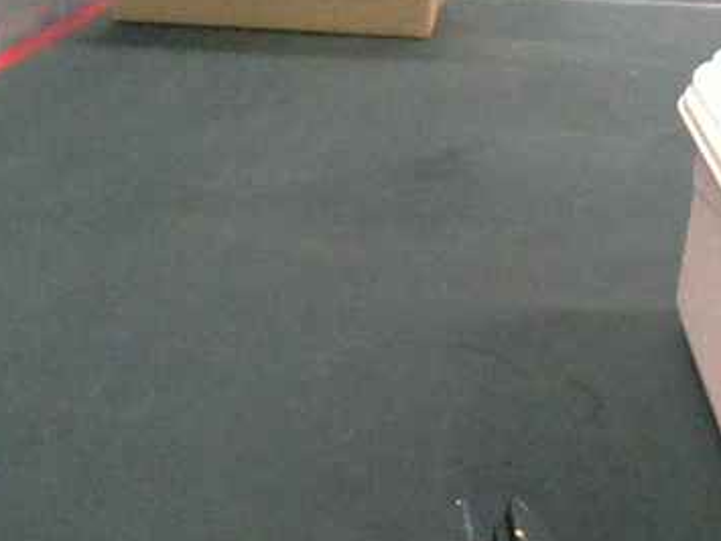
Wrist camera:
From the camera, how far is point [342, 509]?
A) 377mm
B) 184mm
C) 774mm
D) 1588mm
A
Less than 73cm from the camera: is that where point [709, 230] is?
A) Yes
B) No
A
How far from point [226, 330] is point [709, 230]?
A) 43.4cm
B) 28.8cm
B
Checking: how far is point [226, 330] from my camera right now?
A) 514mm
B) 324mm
A
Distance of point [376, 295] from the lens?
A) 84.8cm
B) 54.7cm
B
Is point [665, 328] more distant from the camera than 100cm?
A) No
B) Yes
A
